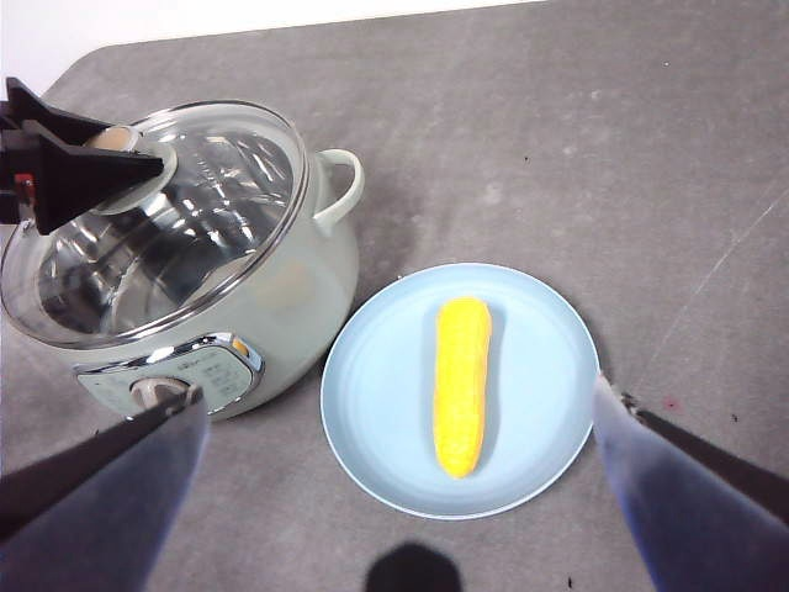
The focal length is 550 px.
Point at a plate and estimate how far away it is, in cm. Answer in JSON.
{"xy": [376, 389], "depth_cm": 42.8}
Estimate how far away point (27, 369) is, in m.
0.539
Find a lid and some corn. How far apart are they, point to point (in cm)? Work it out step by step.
Lid: pixel (152, 255), depth ≈ 49.6 cm
Corn: pixel (464, 323), depth ≈ 40.5 cm
Difference in the image plane ≈ 27.3 cm
Depth difference = 49.6 - 40.5 = 9.1 cm
Straight-line distance = sqrt(difference in the image plane^2 + depth difference^2) = sqrt(27.3^2 + 9.1^2) = 28.8 cm
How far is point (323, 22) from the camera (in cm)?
82.1
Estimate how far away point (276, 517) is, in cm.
39.2
